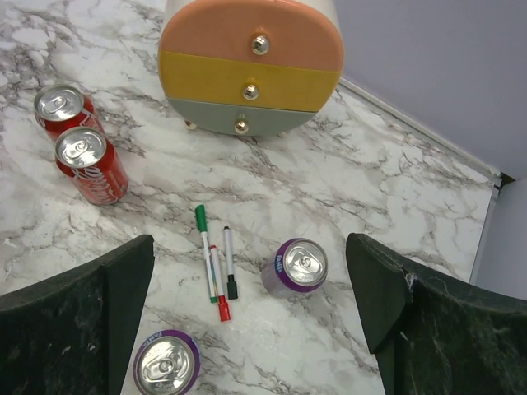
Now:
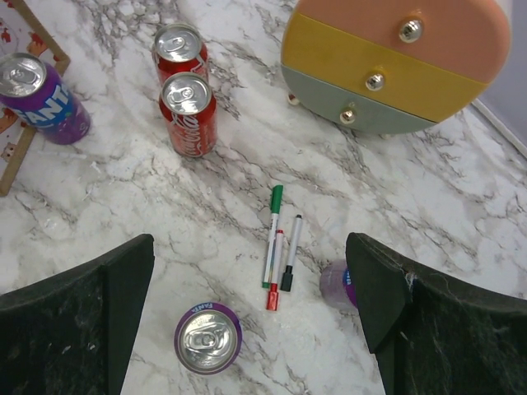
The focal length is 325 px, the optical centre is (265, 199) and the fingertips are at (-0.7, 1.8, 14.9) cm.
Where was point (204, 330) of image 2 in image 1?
[160, 358]
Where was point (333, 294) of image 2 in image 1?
[276, 286]
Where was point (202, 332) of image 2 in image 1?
[158, 360]
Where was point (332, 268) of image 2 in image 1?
[268, 263]
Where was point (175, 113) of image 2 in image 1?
[75, 167]
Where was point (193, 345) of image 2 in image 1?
[152, 375]
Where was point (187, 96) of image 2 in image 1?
[82, 149]
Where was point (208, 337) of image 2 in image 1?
[165, 363]
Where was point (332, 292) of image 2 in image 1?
[275, 285]
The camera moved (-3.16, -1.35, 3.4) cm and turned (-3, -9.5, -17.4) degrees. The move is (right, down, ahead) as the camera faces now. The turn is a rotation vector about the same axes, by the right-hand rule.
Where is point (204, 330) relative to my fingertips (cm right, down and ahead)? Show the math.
In image 1: (160, 358)
Lens distortion: small
Without the rotation = (160, 358) rotated by (3, 9.5, 17.4) degrees = (181, 303)
Parallax in y = 303 - 330 = -27 px
Pixels from centre = 303 - 199 = 104 px
Depth = (focal length * move down - pixels from centre * move ahead) / parallax = (325 * (-1.35) - 104 * 3.4) / (-27) = (-438.75 - 353.6) / (-27) = -792.35 / (-27) = 29.3 cm
Right of the camera: about -5.5 cm
Down from the camera: about 12.0 cm
Offset = (right, down, depth) - fingertips = (-5.5, 12.0, 29.3) - (-0.7, 1.8, 14.9) = (-4.8, 10.2, 14.4) cm
Would the fingertips close on that exact spot? no
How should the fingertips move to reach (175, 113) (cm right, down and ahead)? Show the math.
In image 1: (75, 167)
Lens distortion: small, but the point shifts too little to triangulate reliably
Depth by eye: about 35.0 cm
Right of the camera = (x - centre x) * depth / focal length = (175 - 265) * 35.0 / 325 = -9.7 cm
Down from the camera = (y - centre y) * depth / focal length = (113 - 199) * 35.0 / 325 = -9.3 cm
Offset = (right, down, depth) - fingertips = (-9.7, -9.3, 35.0) - (-0.7, 1.8, 14.9) = (-9.0, -11.1, 20.1) cm
Would the fingertips close on that exact spot? no
